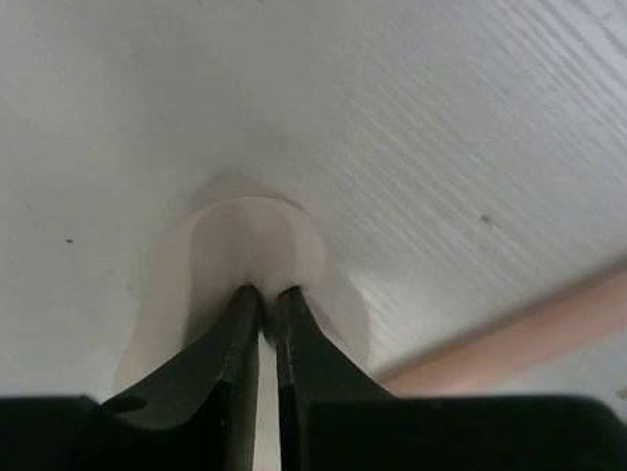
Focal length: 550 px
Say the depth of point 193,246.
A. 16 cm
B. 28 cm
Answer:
A
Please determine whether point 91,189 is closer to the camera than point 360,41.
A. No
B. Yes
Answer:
A
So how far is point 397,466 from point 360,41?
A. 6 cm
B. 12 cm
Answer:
B
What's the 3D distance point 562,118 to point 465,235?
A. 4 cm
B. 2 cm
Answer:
A
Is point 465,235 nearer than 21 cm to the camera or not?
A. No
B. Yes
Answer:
B
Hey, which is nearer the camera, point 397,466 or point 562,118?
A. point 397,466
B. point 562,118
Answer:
A
